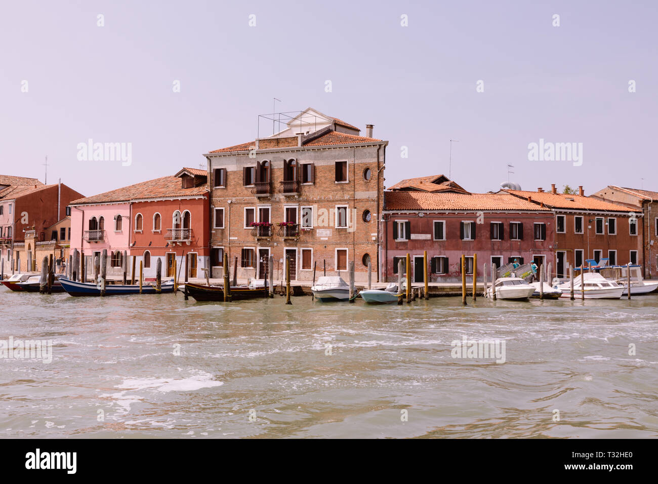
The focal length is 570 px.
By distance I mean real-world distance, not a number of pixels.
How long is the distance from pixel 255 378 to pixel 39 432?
4.00 meters

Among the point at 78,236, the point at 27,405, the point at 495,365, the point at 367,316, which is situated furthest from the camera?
the point at 78,236

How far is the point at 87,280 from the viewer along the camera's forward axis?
39625mm

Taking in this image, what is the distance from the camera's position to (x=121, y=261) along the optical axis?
40844mm

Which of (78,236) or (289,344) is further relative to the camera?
(78,236)

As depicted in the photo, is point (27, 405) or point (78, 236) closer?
point (27, 405)

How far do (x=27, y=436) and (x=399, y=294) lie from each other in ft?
66.2

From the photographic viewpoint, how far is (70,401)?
9000 millimetres

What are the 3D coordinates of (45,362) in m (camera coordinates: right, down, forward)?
(-6.13, 2.61, 12.27)

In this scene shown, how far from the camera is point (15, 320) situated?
68.1ft

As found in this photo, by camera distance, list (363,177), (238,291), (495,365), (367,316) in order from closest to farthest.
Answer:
(495,365)
(367,316)
(238,291)
(363,177)

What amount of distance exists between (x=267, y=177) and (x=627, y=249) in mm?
24520

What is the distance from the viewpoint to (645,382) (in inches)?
408

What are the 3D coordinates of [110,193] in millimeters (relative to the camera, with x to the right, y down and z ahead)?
(-16802, -3757, 43594)

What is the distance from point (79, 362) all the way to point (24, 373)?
53.1 inches

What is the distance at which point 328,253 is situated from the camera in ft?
113

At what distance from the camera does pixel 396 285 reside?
1083 inches

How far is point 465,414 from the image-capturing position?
27.3ft

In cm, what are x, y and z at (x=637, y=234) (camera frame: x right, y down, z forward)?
(2094, -50, 3847)

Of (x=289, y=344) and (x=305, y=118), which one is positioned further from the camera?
(x=305, y=118)

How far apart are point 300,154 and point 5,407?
28.2 m

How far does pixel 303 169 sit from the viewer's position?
3553cm

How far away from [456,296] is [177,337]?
17.1m
